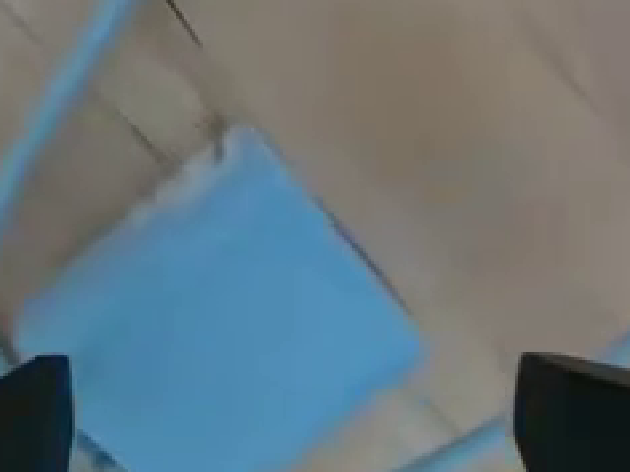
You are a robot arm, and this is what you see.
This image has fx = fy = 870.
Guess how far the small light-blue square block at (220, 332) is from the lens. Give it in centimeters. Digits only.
13.5
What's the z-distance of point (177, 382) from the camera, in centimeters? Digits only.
13.6
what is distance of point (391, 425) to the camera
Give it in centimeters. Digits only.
15.5
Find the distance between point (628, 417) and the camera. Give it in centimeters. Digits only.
9.0
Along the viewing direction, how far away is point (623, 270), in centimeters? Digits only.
15.3
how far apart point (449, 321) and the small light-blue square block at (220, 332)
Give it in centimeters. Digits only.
4.0
